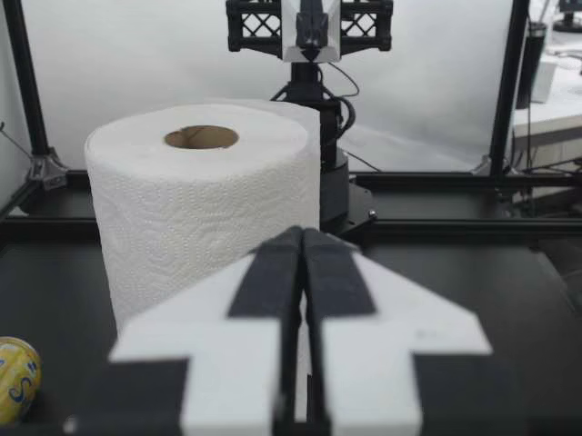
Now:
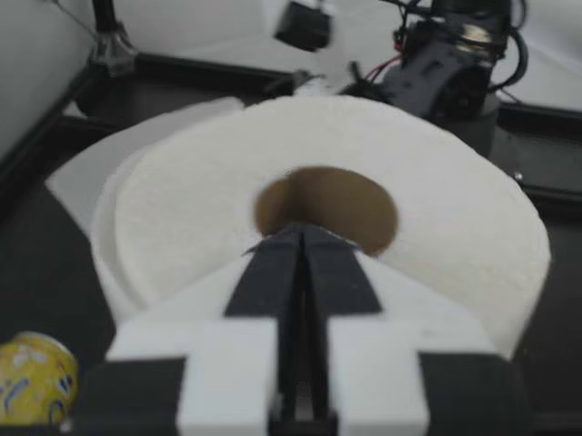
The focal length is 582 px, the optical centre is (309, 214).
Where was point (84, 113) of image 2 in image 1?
[26, 213]
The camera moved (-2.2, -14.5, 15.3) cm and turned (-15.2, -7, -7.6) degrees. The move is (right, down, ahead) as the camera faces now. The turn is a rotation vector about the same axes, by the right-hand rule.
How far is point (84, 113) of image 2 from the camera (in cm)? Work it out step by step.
In image 1: (26, 213)
Lens distortion: small
Without the rotation = (26, 213) rotated by (15.2, 7, 7.6) degrees = (112, 26)
Shift in y = 26 - 113 = -87 px
Pixels from centre = 26 - 214 = -188 px
Depth = (focal length · move down - pixels from centre · move ahead) / shift = (582 · (-14.5) - (-188) · 15.3) / (-87) = (-8439 - (-2876.4)) / (-87) = -5562.6 / (-87) = 63.9 cm
